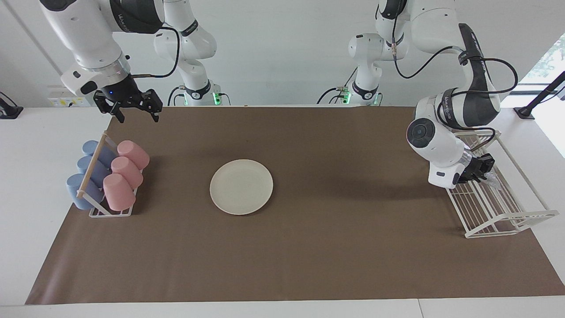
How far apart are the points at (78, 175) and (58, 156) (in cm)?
34.8
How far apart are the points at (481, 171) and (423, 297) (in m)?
0.401
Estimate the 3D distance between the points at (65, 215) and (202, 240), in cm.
48.4
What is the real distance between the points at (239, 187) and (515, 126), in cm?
125.5
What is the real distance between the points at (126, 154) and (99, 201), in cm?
17.0
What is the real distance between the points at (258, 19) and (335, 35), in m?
0.470
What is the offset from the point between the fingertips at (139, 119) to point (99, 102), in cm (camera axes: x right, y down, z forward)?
-5.3, -3.0, -8.4
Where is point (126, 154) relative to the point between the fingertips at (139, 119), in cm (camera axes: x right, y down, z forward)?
-12.0, 9.4, 14.5
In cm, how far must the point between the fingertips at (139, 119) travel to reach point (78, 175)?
29.3
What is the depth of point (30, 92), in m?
1.869
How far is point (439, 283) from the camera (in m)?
0.818
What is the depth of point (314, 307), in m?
0.775
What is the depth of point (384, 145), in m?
1.124
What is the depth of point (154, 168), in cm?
104.1
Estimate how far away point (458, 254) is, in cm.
87.4
